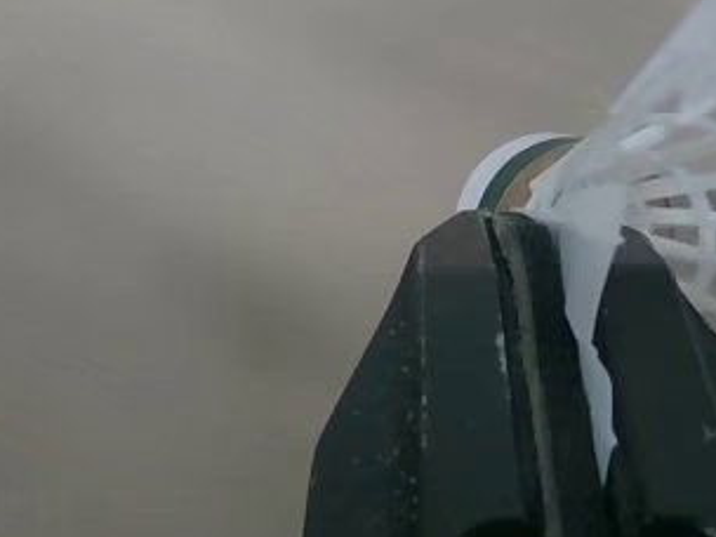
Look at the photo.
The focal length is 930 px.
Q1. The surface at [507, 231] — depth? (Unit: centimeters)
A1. 8.3 cm.

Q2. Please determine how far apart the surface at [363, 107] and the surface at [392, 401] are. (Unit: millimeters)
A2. 106 mm.

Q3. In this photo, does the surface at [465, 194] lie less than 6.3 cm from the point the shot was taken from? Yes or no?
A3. No.

